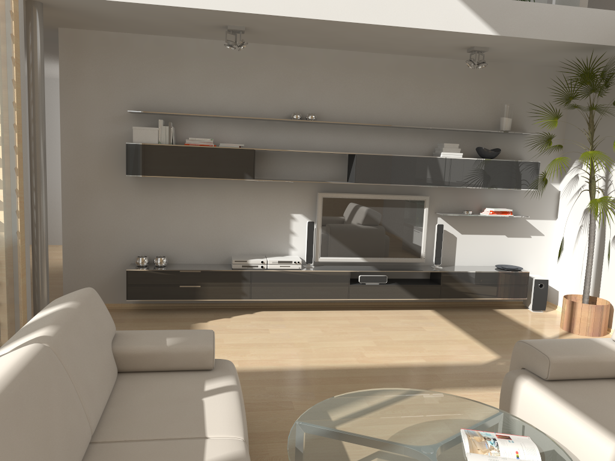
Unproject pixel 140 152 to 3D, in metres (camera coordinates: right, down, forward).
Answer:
(-1.56, -0.73, 4.97)

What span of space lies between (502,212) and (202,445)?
15.0ft

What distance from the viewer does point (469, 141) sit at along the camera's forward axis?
5.83 meters

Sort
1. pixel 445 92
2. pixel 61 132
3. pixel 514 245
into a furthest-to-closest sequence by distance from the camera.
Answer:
pixel 514 245, pixel 445 92, pixel 61 132

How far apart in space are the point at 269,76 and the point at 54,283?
139 inches

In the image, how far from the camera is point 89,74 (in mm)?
5078

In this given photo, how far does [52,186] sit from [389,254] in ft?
19.5

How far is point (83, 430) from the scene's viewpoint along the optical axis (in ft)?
6.61

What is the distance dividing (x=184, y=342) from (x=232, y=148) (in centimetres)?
265

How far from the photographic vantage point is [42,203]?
4327mm

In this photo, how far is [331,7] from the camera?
4.31 m

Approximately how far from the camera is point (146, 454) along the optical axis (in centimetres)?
204

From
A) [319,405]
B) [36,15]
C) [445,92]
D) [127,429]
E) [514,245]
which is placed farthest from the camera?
[514,245]

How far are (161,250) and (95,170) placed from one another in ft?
3.30

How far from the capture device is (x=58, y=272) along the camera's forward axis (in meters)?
6.88

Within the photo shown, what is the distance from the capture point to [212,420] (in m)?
2.33

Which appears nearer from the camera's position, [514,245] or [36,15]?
[36,15]

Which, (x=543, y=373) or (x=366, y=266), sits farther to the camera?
(x=366, y=266)

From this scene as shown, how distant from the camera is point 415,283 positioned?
569 cm

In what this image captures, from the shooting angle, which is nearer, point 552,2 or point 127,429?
point 127,429

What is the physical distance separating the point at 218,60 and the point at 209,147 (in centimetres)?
91

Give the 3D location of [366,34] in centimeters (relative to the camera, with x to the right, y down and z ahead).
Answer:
(53, -175, 474)

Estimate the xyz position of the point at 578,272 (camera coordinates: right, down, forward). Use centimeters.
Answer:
(293, 46, 575)
